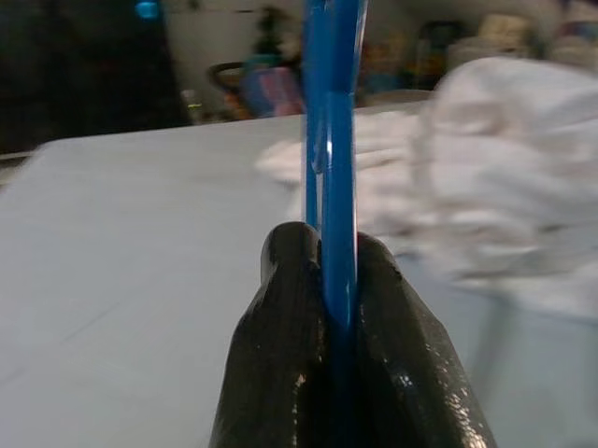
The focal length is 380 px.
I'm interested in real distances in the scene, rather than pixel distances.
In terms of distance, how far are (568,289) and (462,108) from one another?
0.445 feet

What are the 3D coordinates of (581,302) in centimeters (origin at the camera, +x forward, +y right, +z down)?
(22.3, 16.6, 4.7)

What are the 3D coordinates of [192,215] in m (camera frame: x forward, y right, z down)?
(0.361, -0.104, -0.008)

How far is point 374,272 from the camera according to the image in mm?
70

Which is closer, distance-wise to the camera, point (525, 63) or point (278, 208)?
point (525, 63)

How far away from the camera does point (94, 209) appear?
15.11 inches

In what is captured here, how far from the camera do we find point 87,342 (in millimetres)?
217

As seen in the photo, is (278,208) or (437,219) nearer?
(437,219)

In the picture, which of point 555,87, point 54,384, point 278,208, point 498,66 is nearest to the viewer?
point 54,384

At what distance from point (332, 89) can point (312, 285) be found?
0.042m

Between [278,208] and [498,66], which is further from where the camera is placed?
[278,208]

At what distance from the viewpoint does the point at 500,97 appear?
242 millimetres

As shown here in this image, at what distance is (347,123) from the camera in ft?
0.256

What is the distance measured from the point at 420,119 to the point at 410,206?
0.084 m

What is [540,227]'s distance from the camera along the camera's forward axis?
0.231 metres

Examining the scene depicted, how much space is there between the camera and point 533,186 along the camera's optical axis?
21.8cm

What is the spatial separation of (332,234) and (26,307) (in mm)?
262

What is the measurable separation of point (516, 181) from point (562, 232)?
0.057 m

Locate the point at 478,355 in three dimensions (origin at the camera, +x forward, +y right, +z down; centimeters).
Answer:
(19.9, 9.3, 7.0)

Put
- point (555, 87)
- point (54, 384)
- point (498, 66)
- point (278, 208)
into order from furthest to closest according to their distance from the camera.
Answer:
point (278, 208), point (498, 66), point (555, 87), point (54, 384)

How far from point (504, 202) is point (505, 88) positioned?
0.260ft

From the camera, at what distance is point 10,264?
293mm

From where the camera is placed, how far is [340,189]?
7.3 cm
